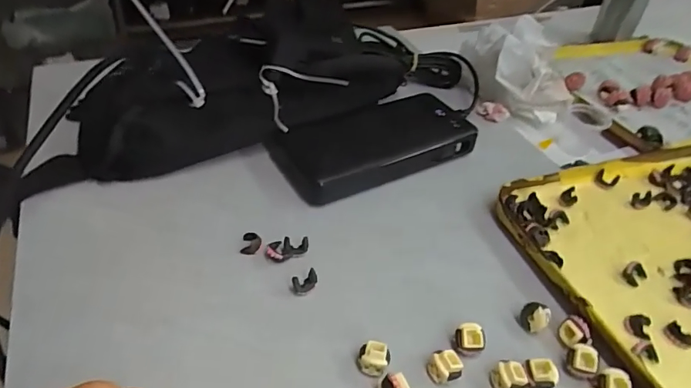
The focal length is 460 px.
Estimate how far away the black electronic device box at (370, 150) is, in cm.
37.4
